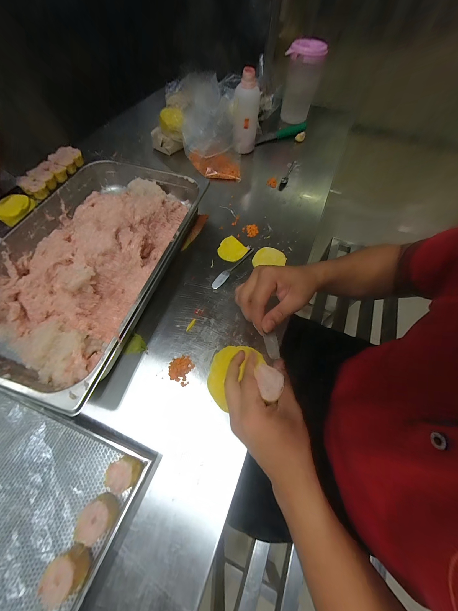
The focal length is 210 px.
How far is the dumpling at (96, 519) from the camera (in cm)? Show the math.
Edges: (116, 498), (74, 541)
Real span ≈ 7.7 cm
Span in pixels = √((116 - 74)² + (541 - 498)²) = 60 px
Depth = focal length × real span / span in pixels = 210 × 7.7 / 60 = 26.9 cm
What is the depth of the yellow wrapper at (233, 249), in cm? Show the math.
Edges: (220, 242), (241, 257)
Real span ≈ 6.1 cm
Span in pixels = √((241 - 220)² + (257 - 242)²) = 26 px
Depth = focal length × real span / span in pixels = 210 × 6.1 / 26 = 49.3 cm
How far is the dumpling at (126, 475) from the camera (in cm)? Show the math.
Edges: (136, 458), (110, 492)
Real span ≈ 5.9 cm
Span in pixels = √((136 - 110)² + (492 - 458)²) = 43 px
Depth = focal length × real span / span in pixels = 210 × 5.9 / 43 = 28.8 cm
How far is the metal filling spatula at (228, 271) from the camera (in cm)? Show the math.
Edges: (250, 248), (212, 289)
Real span ≈ 12.4 cm
Span in pixels = √((250 - 212)² + (289 - 248)²) = 56 px
Depth = focal length × real span / span in pixels = 210 × 12.4 / 56 = 46.5 cm
